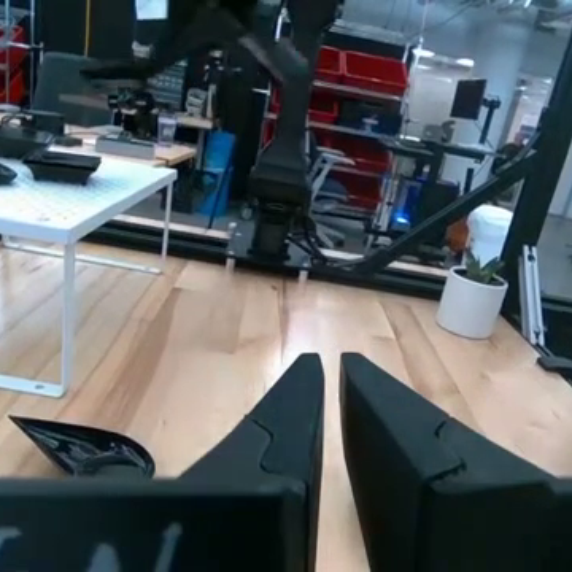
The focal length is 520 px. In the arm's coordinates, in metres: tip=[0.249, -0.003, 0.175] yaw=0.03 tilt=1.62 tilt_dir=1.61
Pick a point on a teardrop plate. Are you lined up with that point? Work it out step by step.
Teardrop plate: pixel (85, 450)
Spot straight below the gripper: below the image
Gap right in the image ≈ -0.109 m
Gap up in the image ≈ 0.179 m
Image right, in the arm's axes = (cos(yaw), sin(yaw)) = (cos(0.03), sin(0.03)) = (1.000, 0.030)
Image up, in the arm's axes = (-sin(yaw), cos(yaw)) = (-0.030, 1.000)
Move = gap right * image right + gap up * image up = -0.109 * (1.000, 0.030) + 0.179 * (-0.030, 1.000) = (-0.114, 0.176) m
Goal = tip + move = (0.249, -0.003) + (-0.114, 0.176) = (0.135, 0.173) m
Length of the move = sqrt((-0.114)^2 + 0.176^2) = 0.210 m
Lined up (within 0.02 m)? 0.210 >= 0.02, so no
